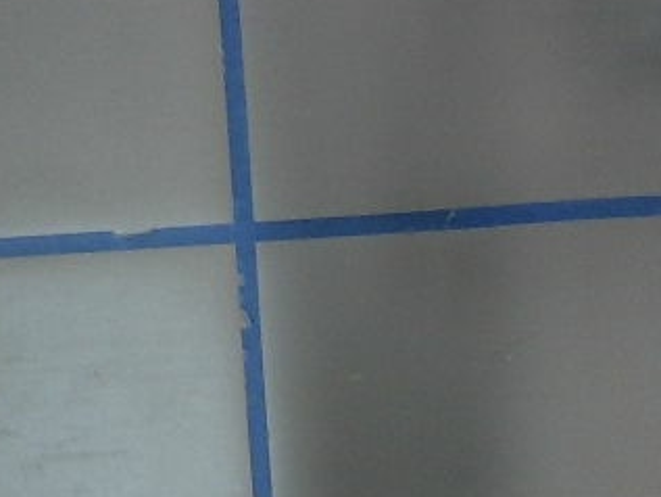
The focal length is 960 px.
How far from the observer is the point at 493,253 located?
1.601 feet

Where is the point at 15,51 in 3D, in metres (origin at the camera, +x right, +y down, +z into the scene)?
(-0.155, -0.097, 0.471)

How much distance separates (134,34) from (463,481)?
0.277 metres

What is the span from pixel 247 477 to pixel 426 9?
24.8 centimetres

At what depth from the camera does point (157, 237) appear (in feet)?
1.568

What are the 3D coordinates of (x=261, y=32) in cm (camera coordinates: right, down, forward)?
(-3.4, -10.5, 47.8)

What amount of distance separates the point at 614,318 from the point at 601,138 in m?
0.089

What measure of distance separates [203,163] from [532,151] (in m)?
0.162

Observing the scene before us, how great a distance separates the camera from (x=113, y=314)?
1.568 ft

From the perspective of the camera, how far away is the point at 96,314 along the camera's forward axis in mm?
477

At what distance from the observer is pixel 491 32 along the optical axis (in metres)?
0.484

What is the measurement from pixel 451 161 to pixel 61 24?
0.203 m

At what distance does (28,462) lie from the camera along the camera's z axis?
478 millimetres

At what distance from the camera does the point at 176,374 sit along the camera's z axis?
1.577 ft

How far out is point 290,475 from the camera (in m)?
0.486

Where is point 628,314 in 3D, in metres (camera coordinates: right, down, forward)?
(0.148, 0.033, 0.493)

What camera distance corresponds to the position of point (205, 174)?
0.478m

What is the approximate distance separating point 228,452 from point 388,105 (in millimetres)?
191
